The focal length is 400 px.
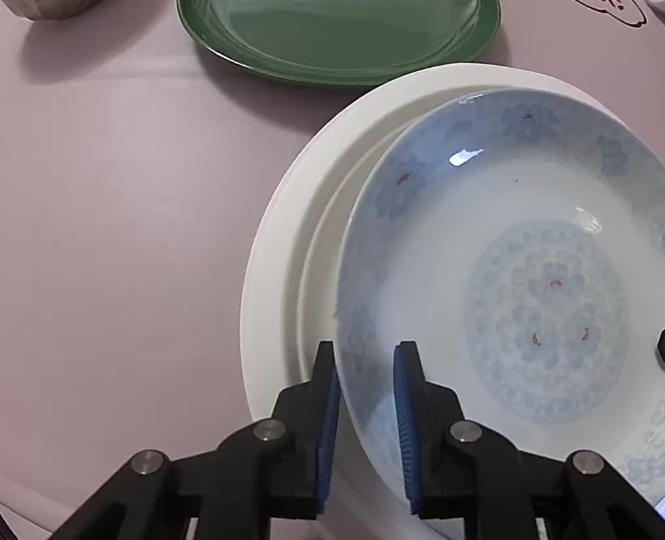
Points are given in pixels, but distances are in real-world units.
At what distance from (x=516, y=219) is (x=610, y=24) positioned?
228mm

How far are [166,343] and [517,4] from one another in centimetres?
27.9

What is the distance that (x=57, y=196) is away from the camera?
0.150 m

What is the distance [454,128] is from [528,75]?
0.061 m

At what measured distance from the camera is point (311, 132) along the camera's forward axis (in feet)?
0.536

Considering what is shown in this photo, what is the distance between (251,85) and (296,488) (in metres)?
0.165

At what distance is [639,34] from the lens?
21.2 centimetres

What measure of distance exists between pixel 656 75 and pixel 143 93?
13.39 inches

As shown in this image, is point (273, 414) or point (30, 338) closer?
point (273, 414)

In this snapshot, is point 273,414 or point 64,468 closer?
point 273,414

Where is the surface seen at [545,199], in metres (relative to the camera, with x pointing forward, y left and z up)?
(0.150, -0.089, 0.029)

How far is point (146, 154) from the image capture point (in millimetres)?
157

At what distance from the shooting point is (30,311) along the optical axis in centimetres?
13.7

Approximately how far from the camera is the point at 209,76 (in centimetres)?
17.0

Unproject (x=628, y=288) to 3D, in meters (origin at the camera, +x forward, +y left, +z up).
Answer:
(0.145, -0.133, -0.010)

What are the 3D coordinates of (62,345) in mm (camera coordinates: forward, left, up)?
(135, 111, -31)

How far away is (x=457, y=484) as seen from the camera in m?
0.067

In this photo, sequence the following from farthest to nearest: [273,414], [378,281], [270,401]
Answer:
[378,281]
[270,401]
[273,414]

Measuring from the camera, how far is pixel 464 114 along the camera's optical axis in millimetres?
134

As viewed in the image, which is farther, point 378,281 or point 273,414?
point 378,281

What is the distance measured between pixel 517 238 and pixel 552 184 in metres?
0.032

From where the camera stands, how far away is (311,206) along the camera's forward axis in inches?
5.18

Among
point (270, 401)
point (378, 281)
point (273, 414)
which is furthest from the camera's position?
point (378, 281)
